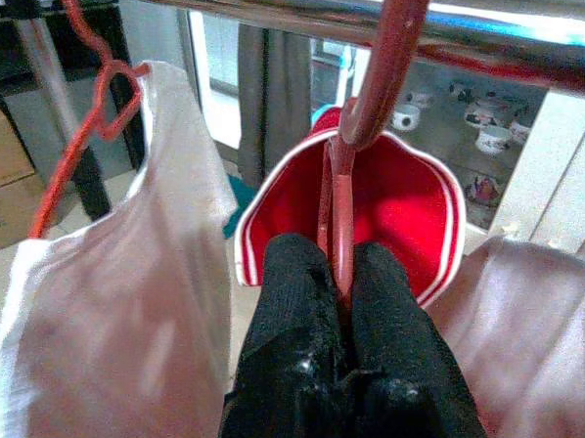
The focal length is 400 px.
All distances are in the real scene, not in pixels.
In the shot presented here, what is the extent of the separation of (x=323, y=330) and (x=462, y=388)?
2.3cm

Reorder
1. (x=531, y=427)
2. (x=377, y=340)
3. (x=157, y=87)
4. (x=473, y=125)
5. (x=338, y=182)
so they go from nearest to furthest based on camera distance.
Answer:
(x=377, y=340) < (x=338, y=182) < (x=531, y=427) < (x=157, y=87) < (x=473, y=125)

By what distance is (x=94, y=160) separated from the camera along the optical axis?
42.1 cm

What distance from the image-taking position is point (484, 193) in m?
0.750

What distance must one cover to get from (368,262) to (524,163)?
630mm

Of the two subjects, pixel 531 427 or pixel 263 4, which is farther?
pixel 531 427

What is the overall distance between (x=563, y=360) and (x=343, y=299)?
184 mm

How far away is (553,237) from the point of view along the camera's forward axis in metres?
0.628

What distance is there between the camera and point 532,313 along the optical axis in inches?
8.60

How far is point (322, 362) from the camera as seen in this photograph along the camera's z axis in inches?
2.37

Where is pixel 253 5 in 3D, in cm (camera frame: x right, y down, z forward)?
(-1.5, -8.1, 15.0)

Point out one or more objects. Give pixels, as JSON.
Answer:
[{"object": "thin red hanger", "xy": [95, 105]}]

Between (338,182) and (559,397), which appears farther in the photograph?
(559,397)

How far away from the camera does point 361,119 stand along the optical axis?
75mm

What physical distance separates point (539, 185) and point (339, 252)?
0.640m

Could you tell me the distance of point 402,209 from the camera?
149mm

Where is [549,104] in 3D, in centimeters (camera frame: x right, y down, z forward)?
(35.7, -16.0, 54.4)

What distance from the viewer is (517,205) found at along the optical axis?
25.24 inches
